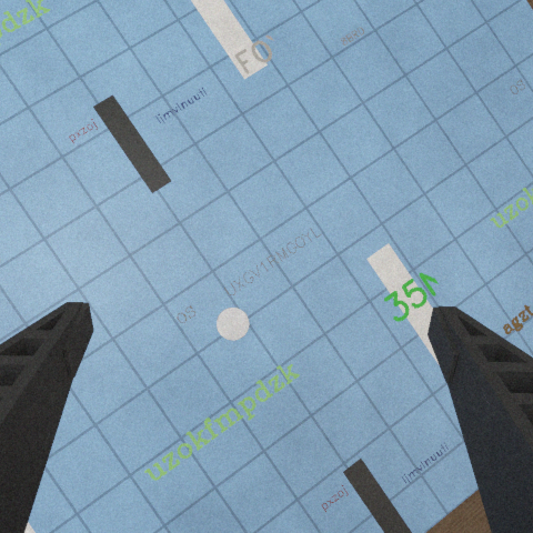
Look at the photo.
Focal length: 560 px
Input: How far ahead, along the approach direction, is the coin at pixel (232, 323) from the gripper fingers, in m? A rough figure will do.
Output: Something like 0.14 m.
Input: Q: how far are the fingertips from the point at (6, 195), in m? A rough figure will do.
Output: approx 0.22 m
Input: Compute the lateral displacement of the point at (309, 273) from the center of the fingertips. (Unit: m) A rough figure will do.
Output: That's 0.03 m to the right.
